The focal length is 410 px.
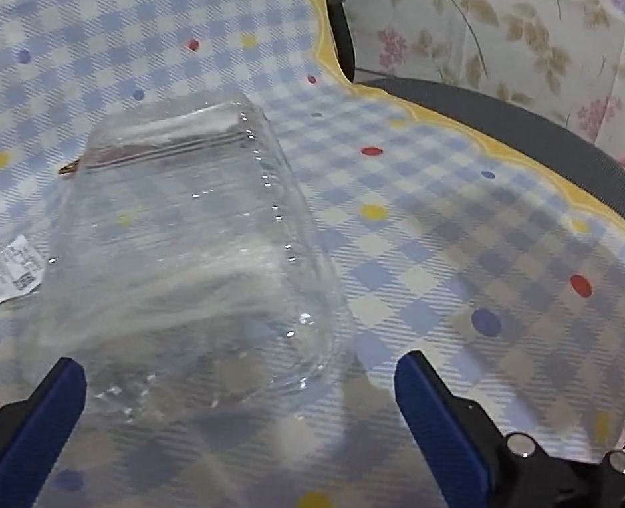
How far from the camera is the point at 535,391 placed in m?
0.14

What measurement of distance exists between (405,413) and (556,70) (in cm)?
52.0

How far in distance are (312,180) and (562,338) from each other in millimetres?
170

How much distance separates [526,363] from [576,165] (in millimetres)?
211

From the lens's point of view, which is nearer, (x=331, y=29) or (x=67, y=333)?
(x=67, y=333)

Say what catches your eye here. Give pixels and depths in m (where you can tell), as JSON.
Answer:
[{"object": "crumpled clear plastic container", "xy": [187, 255]}, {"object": "small white label", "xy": [11, 268], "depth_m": 0.186}]

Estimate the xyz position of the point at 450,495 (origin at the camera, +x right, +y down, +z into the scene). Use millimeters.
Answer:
(33, 53, 77)

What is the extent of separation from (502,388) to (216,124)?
0.20m

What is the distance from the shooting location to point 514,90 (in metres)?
0.48

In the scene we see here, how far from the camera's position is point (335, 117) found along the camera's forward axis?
13.18 inches

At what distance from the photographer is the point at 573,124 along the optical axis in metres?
0.46

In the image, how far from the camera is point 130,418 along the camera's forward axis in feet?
0.39

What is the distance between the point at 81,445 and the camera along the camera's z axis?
110 millimetres

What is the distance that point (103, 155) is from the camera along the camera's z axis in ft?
0.77

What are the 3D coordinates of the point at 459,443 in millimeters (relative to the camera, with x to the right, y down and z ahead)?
(33, 40, 78)

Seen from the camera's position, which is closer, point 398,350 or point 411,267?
point 398,350

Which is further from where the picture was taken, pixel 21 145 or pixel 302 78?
pixel 302 78

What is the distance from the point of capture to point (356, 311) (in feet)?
0.55
